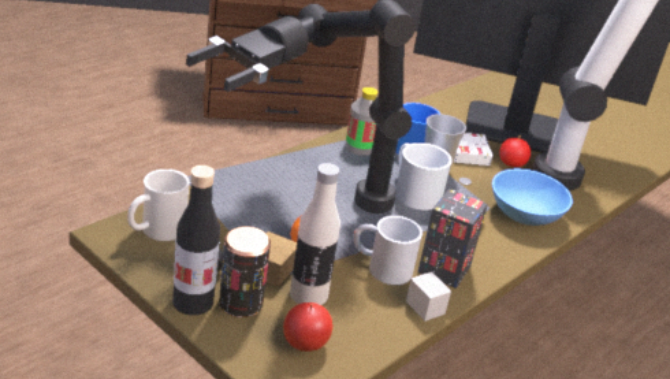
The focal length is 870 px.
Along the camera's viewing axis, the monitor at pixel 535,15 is 1.7 m out.
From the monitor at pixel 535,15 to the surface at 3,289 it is 1.4 m.
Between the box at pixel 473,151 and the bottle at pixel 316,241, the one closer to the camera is the bottle.
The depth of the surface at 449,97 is 2.0 m.
